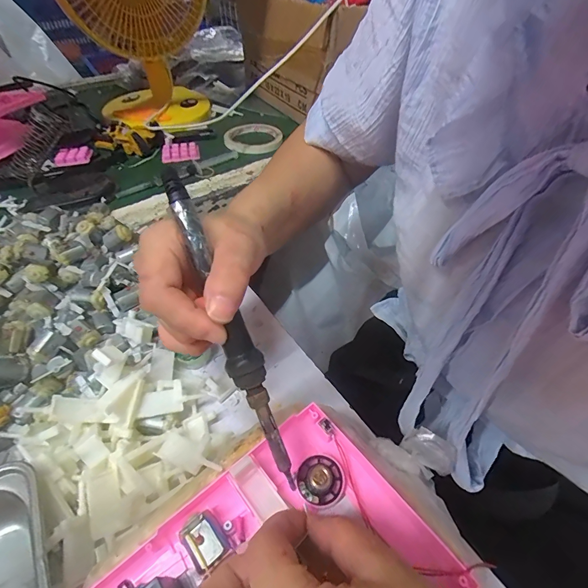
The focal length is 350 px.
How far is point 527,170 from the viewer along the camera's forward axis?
0.172m

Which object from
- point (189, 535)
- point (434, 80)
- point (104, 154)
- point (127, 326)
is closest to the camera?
point (189, 535)

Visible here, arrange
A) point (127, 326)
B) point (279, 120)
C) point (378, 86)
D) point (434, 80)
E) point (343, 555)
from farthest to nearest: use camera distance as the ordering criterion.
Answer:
point (279, 120) > point (127, 326) > point (378, 86) > point (434, 80) > point (343, 555)

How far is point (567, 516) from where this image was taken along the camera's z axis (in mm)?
276

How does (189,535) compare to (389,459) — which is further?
(389,459)

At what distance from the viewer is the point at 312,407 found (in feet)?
0.801

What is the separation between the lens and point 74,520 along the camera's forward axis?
213mm

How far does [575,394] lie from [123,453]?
0.276 meters

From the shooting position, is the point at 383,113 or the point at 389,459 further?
the point at 383,113

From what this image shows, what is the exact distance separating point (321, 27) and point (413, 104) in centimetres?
35.2

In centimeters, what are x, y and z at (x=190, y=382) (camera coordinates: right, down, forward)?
(-9.1, 7.7, 30.7)

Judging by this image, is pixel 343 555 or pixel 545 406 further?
pixel 545 406

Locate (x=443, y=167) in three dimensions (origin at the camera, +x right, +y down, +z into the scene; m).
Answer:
(0.092, -0.078, 0.218)

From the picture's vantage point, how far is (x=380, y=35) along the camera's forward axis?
26.4cm

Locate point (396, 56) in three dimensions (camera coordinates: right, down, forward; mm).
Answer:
(71, -163, 242)

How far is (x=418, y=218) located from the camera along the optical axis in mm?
265

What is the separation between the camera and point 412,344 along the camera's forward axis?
0.329 meters

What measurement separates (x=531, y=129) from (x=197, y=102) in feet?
2.122

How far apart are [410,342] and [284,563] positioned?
0.764 feet

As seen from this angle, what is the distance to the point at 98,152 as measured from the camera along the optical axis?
22.28 inches

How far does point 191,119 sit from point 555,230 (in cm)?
62.0

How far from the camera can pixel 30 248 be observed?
1.187 feet

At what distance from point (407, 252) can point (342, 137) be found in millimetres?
124
